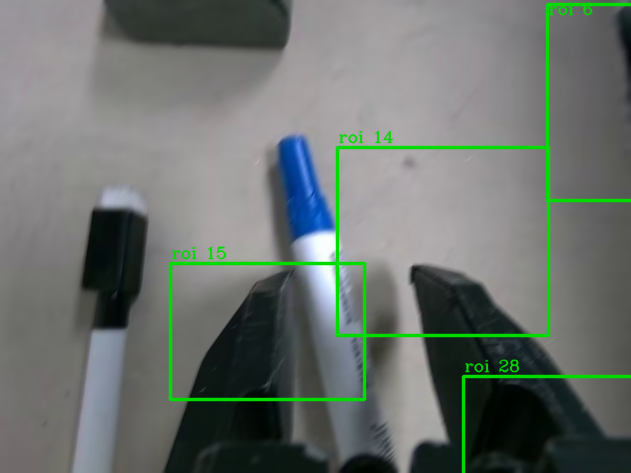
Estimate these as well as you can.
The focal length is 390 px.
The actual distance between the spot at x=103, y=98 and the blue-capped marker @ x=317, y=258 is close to 0.10 meters.
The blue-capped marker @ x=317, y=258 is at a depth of 0.11 meters.
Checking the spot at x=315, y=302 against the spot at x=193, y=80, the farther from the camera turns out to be the spot at x=193, y=80.
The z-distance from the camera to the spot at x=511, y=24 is 0.15 meters.
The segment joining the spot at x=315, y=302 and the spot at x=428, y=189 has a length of 0.06 meters.
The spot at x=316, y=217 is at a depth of 0.11 meters.
